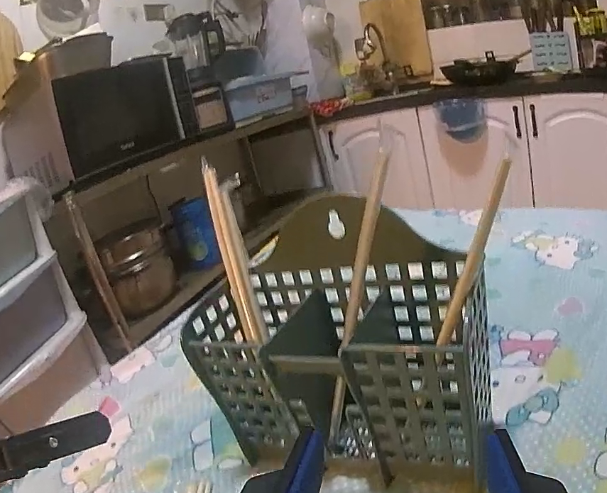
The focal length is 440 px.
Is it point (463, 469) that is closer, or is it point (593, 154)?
point (463, 469)

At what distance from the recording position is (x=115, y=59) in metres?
1.392

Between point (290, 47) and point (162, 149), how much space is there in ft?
3.702

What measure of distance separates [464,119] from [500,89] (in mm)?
192

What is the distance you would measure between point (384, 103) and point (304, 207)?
1.526 meters

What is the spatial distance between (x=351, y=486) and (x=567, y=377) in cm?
17.6

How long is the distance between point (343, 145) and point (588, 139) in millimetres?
975

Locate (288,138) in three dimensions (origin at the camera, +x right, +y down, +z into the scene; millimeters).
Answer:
(-79, -474, 1885)

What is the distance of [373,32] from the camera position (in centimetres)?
187.4

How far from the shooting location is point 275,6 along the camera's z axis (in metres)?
1.940

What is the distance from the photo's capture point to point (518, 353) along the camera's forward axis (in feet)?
1.016

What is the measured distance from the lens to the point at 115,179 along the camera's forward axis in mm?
975

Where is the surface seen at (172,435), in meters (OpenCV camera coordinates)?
(-0.123, 0.158, 0.348)

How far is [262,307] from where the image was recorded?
1.046ft

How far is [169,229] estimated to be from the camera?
1169mm

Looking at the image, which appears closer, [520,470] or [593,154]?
[520,470]

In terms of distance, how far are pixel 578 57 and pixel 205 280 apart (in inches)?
72.92

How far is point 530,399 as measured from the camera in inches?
10.20

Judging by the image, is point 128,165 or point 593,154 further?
point 593,154

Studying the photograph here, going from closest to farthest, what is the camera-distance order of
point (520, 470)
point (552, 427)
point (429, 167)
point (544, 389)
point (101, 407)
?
point (520, 470)
point (552, 427)
point (544, 389)
point (101, 407)
point (429, 167)

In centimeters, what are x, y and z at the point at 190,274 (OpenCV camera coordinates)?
(-32.8, 6.9, 123.5)

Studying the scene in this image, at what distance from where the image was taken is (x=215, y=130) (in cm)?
133.0

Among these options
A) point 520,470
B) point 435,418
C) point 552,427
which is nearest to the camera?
point 520,470
